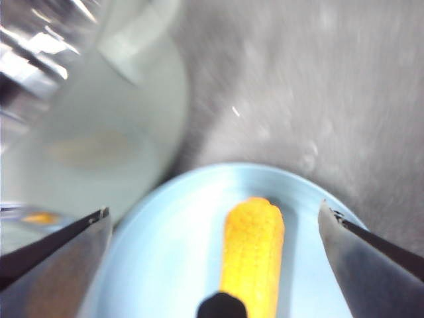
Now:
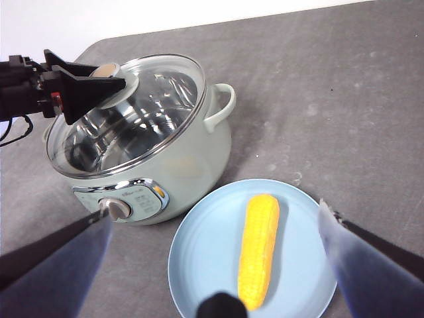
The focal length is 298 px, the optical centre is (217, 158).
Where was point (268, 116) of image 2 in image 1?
[251, 32]
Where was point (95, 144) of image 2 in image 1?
out of view
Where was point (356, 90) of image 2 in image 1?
out of view
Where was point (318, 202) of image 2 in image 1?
[350, 205]
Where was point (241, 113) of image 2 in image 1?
[204, 29]
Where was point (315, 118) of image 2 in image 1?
[335, 33]
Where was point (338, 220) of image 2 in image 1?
on the gripper
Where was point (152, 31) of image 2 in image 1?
out of view
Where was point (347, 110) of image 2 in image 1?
[391, 16]
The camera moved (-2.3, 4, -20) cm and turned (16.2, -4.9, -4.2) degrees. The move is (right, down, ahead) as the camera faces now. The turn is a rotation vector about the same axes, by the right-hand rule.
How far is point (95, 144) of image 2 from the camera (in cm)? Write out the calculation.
Same point in image 1: out of view, so can't triangulate
Depth by eye: about 47.4 cm
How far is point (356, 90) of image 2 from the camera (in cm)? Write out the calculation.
Same point in image 1: out of view, so can't triangulate
Depth by eye: about 49.1 cm
